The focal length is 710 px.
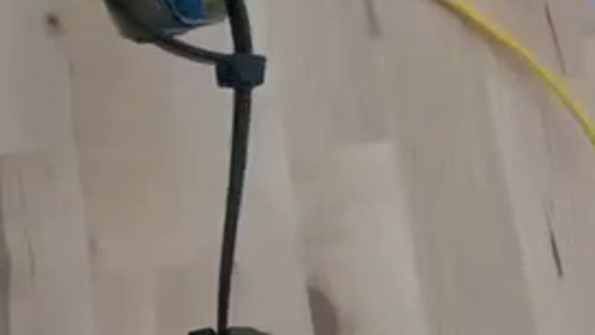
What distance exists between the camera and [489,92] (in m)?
0.316

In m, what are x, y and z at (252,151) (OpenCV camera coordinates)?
(-0.019, -0.007, 0.297)

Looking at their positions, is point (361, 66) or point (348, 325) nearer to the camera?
point (348, 325)

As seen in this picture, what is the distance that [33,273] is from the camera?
27.1cm

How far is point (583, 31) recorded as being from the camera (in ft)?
1.077

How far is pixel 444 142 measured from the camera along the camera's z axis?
0.308 m

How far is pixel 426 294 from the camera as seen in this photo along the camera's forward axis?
0.289m

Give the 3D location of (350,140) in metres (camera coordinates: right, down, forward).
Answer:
(0.020, -0.011, 0.303)

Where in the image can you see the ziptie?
(235,166)

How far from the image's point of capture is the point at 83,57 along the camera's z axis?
0.300 meters

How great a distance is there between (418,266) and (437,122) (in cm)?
6.1

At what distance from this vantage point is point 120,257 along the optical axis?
10.93 inches

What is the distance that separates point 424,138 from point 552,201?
0.055 m

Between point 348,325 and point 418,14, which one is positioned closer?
point 348,325

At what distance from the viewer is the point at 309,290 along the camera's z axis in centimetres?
28.3

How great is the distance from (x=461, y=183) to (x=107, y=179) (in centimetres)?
14.4

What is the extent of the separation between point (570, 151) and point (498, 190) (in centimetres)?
3.4
